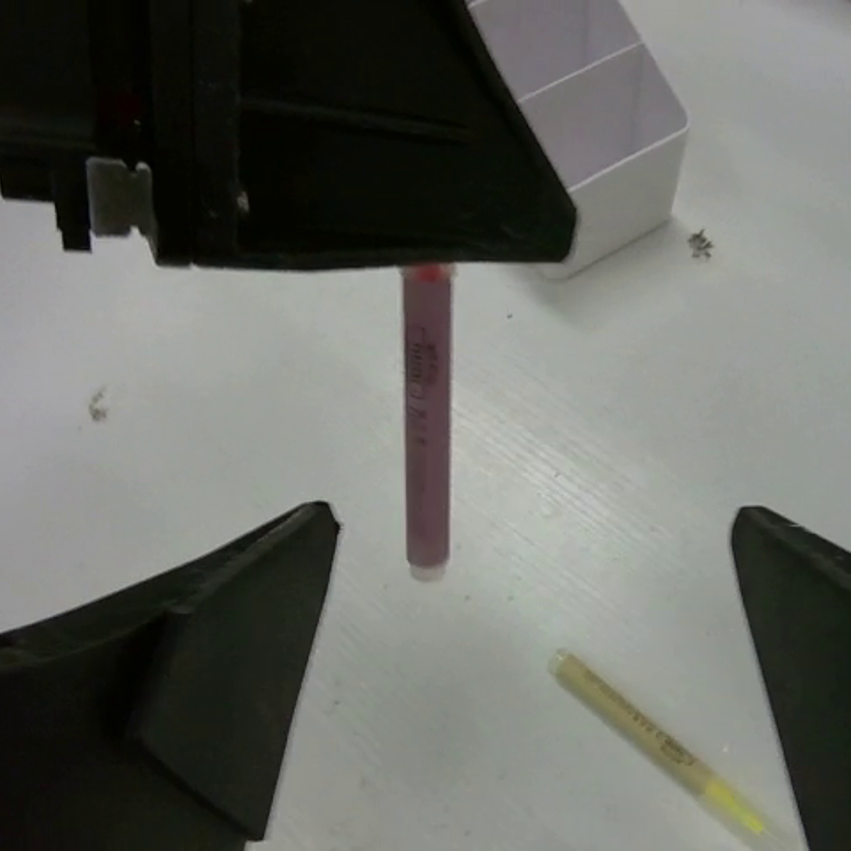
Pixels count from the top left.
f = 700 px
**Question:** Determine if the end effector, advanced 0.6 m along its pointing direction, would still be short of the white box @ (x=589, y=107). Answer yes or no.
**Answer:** No.

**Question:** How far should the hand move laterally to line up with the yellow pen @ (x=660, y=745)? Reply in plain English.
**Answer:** Something like 0.054 m to the right.

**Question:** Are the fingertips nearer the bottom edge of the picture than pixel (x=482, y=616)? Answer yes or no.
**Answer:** No.

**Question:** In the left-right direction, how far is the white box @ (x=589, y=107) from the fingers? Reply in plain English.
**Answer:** 0.030 m to the right or so.

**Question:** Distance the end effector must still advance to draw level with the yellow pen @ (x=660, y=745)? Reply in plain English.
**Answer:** 0.006 m along the approach axis.

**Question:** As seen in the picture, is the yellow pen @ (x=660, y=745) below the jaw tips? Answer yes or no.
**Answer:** Yes.

